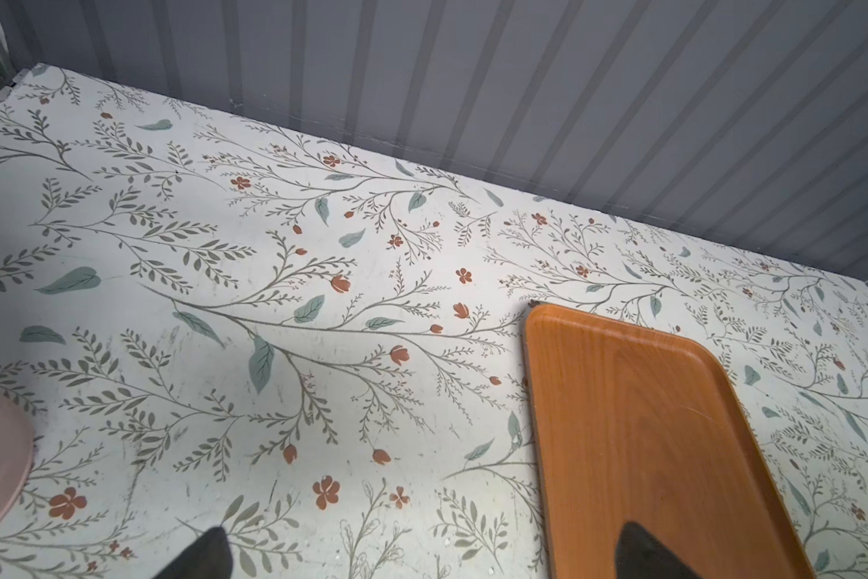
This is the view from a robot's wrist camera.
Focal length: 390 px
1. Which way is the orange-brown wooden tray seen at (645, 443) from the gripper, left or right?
right
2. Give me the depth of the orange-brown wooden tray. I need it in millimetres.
317
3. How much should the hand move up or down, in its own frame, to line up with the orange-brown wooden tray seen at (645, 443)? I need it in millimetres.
down: 137
